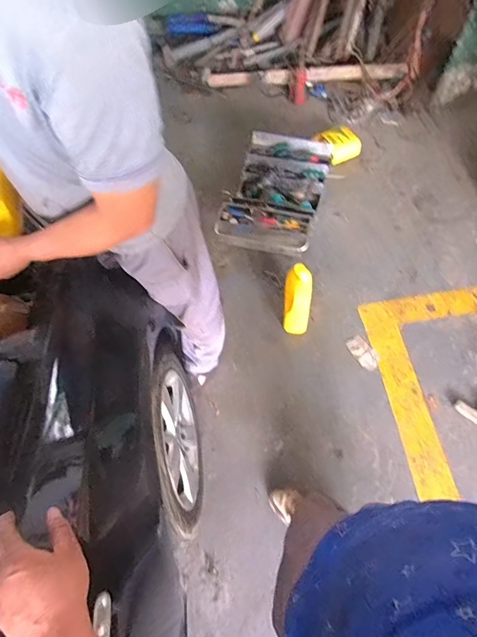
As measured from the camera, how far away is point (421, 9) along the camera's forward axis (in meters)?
1.71

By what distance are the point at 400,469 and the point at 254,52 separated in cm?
248.0

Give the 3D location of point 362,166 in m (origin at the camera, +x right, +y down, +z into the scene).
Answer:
(0.631, -0.770, 1.849)

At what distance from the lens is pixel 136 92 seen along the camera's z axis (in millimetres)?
432

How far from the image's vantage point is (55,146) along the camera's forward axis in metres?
0.49

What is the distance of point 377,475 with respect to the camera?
1.27m

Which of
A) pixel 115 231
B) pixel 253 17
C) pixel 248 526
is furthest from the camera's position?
pixel 253 17

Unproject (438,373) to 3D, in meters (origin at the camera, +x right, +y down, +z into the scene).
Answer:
(0.774, 0.210, 1.408)

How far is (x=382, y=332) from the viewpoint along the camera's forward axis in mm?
1488

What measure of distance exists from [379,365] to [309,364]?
0.893ft

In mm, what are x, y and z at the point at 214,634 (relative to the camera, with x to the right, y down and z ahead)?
(-71, 952, 1098)

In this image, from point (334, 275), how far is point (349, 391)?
529mm

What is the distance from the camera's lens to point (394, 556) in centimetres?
30.8

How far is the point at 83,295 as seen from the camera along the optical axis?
2.701ft

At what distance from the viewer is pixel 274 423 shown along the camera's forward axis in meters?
1.38

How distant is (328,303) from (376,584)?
1.38 meters

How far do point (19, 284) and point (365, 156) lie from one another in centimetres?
171.1

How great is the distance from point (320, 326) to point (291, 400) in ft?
1.14

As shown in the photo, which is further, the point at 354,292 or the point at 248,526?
the point at 354,292

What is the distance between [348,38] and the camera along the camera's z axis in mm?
2041

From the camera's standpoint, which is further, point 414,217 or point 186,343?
point 414,217

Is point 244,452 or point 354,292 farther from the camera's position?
point 354,292

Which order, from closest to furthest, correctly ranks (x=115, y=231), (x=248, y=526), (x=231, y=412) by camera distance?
(x=115, y=231)
(x=248, y=526)
(x=231, y=412)
